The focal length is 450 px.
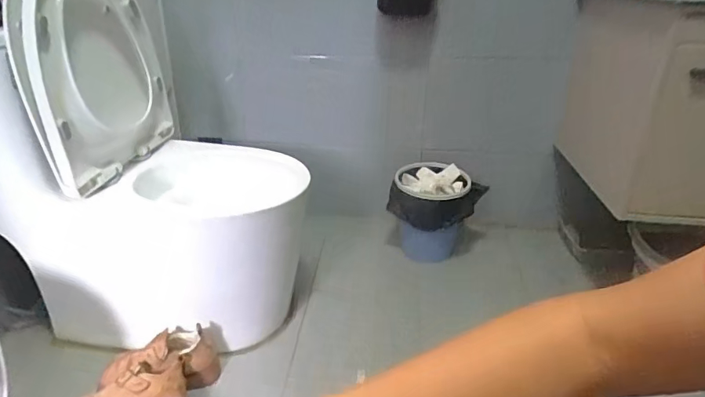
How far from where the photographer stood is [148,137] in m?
1.128

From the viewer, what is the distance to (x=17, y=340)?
3.420 ft

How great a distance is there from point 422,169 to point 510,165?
271 millimetres

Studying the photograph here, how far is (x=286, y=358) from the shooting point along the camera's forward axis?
1.036 m

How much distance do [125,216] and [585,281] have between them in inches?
45.80

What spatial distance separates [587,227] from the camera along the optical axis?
121.2cm

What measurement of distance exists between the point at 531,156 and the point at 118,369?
122.5cm

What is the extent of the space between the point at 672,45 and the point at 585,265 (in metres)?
0.633

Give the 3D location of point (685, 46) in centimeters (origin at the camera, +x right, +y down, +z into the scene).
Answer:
(59.6, -27.4, 83.0)

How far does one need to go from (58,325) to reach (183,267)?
0.379 m

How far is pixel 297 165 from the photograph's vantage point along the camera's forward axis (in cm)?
110.3

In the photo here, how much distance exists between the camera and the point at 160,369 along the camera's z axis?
0.916 meters

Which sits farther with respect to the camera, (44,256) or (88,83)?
(88,83)

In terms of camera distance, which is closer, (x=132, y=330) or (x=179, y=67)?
(x=132, y=330)

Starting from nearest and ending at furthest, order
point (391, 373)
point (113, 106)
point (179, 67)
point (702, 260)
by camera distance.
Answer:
point (702, 260) < point (391, 373) < point (113, 106) < point (179, 67)

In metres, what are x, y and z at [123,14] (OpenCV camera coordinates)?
(-0.535, -0.429, 1.005)

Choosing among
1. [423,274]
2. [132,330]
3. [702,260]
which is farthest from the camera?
[423,274]

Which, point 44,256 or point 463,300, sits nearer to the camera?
point 44,256

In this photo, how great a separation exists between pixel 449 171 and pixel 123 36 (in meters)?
0.936

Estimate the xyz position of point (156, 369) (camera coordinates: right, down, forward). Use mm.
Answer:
(-396, 341, 917)

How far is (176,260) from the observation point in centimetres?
92.9

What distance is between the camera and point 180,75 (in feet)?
5.031

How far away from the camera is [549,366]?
1.065 feet
